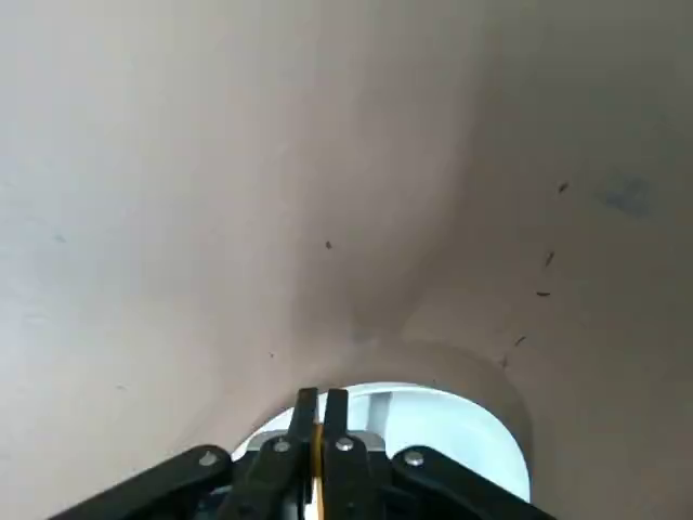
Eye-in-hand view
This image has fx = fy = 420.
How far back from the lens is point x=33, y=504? 18.2 cm
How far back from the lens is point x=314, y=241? 18.5 cm
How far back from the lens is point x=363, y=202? 18.7 cm
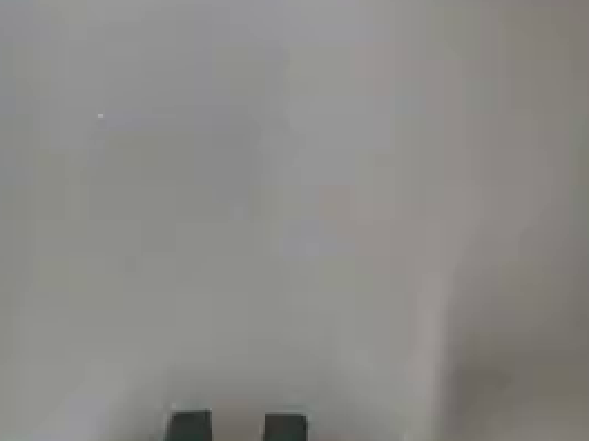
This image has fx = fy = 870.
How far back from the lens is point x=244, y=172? 23.4 cm
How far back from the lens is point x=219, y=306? 23.1 cm
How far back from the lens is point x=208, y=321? 23.2 cm
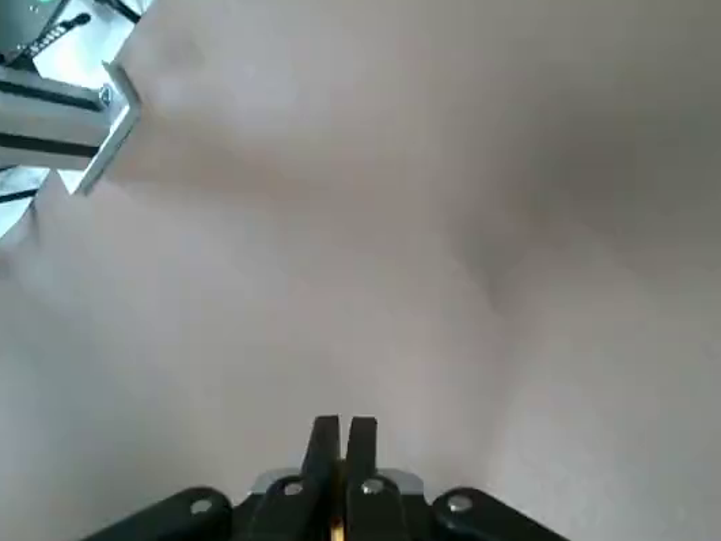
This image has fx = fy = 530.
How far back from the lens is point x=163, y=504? 10.6 cm
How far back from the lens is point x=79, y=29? 34.7 cm
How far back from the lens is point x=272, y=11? 26.5 cm
